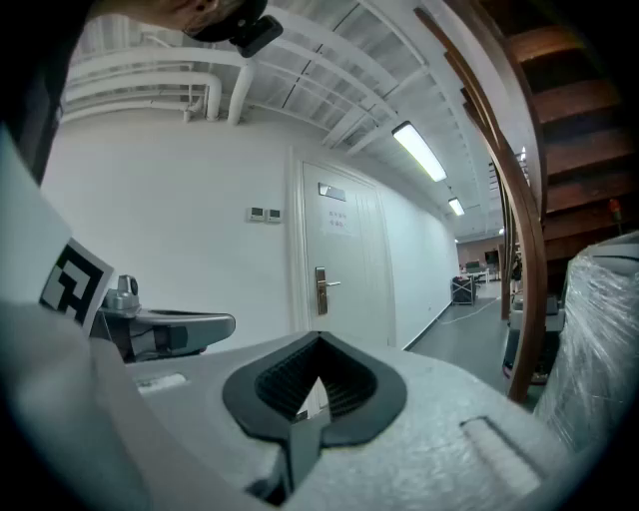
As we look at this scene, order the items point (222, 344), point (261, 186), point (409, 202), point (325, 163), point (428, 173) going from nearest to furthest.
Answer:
1. point (222, 344)
2. point (261, 186)
3. point (325, 163)
4. point (428, 173)
5. point (409, 202)

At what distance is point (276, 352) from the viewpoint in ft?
0.250

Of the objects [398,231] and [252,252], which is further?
[398,231]

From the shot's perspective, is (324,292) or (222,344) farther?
(324,292)

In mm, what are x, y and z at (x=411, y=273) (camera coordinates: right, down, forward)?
(1131, 220, 1701)

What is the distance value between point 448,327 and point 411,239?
1621 mm

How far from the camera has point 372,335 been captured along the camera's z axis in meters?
1.207

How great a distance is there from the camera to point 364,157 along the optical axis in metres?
1.530

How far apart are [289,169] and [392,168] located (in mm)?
1604

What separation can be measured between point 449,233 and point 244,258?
4452mm

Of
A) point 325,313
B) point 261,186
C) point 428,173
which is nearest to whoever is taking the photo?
point 261,186

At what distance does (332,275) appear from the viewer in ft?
3.513

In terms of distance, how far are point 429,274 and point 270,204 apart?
7.850 ft

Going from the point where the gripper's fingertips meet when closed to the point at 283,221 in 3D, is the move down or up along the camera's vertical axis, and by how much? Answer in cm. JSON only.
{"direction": "up", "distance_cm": 27.4}

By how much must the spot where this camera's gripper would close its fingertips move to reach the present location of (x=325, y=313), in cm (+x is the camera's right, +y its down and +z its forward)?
(4.3, 34.5, 89.3)

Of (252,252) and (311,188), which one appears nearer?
(252,252)

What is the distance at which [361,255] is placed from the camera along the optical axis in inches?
49.21

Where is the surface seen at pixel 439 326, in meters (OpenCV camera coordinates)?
(1.939, 1.152, 1.949)

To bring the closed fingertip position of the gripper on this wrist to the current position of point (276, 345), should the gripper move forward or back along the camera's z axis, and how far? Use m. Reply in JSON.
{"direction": "back", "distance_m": 0.022}

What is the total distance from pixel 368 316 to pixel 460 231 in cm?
426.4

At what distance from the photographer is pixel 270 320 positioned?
0.795 metres

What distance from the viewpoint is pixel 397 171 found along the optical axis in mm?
1863

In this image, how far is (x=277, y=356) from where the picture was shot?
2.87 inches

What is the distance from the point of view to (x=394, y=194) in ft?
5.713

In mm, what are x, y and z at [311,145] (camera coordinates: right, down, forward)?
(-84, -959, 1128)

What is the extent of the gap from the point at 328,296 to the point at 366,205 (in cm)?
93.6

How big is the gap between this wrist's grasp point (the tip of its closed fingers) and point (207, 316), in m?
0.116
